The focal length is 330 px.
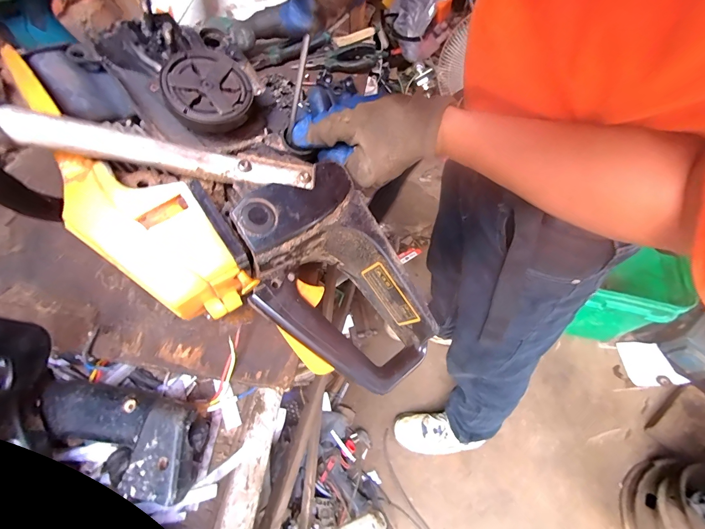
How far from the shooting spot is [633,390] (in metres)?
1.112

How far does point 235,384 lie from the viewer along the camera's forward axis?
1.049ft

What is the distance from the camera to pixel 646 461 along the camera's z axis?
0.991m

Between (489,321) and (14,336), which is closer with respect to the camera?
(14,336)

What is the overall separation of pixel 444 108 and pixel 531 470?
3.641ft

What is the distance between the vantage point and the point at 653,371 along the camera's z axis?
1131 mm

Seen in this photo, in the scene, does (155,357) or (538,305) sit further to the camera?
(538,305)

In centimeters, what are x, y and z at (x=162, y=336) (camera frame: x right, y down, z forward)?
(-19.5, 7.4, 34.0)

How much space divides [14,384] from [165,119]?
0.791 ft

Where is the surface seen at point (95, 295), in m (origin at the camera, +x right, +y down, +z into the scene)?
(-0.283, 0.034, 0.365)

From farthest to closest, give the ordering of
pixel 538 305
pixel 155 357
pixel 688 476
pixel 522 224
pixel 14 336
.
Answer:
1. pixel 688 476
2. pixel 538 305
3. pixel 522 224
4. pixel 155 357
5. pixel 14 336

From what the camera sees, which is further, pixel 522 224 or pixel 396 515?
pixel 396 515

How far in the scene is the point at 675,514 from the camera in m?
0.823

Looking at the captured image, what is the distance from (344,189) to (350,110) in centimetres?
6.3

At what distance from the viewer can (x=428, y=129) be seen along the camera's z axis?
0.280 metres

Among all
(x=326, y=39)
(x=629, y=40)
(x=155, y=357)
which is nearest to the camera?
(x=629, y=40)

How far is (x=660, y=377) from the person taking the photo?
44.26 inches

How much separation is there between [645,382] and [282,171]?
56.32 inches

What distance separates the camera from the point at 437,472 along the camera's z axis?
0.971 metres

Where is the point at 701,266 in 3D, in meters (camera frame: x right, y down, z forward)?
(0.201, 0.001, 0.191)

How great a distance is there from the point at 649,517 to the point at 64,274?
1.424 metres

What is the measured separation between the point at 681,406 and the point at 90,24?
1984mm

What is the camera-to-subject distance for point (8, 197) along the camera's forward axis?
0.282 metres
